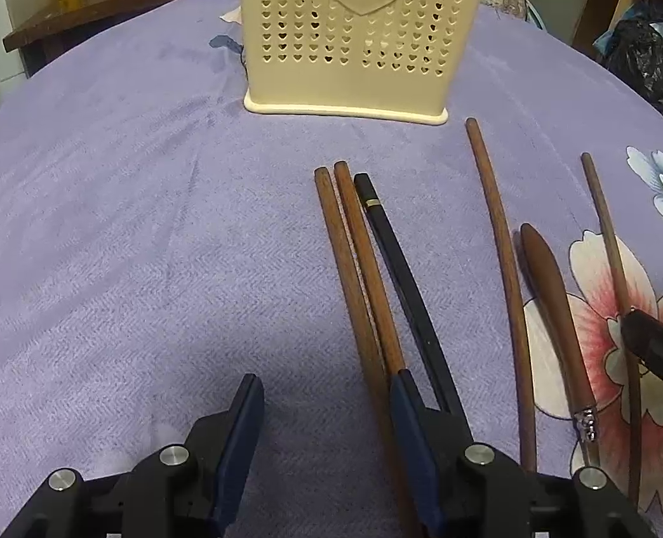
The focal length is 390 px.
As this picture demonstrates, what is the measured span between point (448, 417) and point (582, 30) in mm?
1262

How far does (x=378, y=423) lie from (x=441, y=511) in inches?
2.43

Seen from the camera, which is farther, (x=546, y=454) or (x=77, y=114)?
(x=77, y=114)

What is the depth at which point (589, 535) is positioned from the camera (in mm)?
46

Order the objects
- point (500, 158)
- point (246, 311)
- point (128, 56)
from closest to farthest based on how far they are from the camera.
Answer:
1. point (246, 311)
2. point (500, 158)
3. point (128, 56)

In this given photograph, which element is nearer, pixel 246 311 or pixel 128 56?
pixel 246 311

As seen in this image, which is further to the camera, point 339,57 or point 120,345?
point 339,57

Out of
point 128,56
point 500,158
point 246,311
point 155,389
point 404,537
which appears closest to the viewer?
point 404,537

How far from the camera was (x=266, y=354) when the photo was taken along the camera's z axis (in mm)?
136

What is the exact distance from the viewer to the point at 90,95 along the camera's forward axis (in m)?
0.24

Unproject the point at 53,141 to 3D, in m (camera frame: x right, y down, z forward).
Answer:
(-0.189, -0.089, 0.206)

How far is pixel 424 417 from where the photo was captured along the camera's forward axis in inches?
3.57

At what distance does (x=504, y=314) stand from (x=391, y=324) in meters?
0.05

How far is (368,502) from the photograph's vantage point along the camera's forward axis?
4.21 inches

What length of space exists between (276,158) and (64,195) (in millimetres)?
122

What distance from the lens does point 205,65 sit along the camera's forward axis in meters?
0.27

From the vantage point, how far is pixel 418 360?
0.14 m

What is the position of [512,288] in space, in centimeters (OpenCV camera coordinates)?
(8.0, 0.8, 15.8)

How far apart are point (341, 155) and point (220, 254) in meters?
0.09

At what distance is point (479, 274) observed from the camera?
0.541 feet

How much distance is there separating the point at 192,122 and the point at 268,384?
17.0 centimetres

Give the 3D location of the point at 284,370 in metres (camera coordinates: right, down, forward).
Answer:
(-0.016, 0.035, 0.133)

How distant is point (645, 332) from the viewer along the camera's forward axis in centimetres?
11.8
